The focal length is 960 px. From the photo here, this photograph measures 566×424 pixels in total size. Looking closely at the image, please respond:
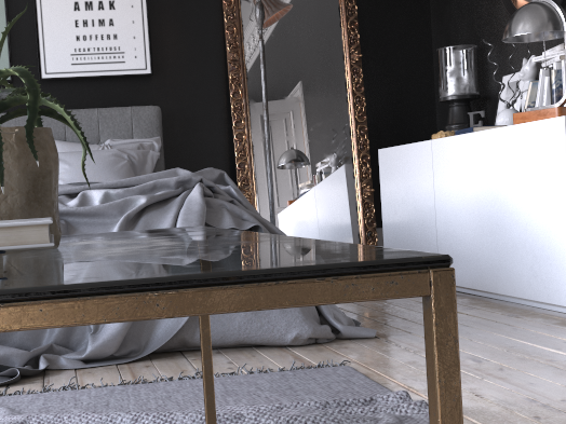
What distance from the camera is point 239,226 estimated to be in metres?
4.12

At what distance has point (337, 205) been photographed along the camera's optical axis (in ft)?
22.6

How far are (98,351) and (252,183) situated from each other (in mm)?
3169

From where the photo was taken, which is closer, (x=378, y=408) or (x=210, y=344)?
(x=210, y=344)

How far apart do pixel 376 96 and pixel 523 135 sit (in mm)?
2608

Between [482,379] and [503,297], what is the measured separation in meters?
2.02

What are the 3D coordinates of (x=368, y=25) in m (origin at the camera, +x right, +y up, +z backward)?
(0.62, 1.37, -7.13)

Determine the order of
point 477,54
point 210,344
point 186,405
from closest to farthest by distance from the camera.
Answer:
point 210,344
point 186,405
point 477,54

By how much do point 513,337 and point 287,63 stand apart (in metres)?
3.52

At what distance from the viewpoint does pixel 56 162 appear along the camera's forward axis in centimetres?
149

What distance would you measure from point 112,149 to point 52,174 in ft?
15.5

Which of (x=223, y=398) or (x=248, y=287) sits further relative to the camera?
(x=223, y=398)

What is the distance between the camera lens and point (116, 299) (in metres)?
0.79

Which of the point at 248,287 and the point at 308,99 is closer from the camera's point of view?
the point at 248,287

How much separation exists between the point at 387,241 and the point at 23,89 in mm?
5030

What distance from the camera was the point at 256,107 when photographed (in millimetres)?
6824

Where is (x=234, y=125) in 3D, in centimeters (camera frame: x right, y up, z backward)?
(-34, 61, -676)

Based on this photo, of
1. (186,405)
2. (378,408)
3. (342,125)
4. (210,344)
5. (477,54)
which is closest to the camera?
(210,344)

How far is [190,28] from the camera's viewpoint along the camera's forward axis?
268 inches

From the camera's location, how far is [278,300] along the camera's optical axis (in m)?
0.83

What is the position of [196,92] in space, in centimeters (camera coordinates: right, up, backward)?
(-62, 85, -683)

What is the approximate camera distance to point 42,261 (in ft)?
3.78

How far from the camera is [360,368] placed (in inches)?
133
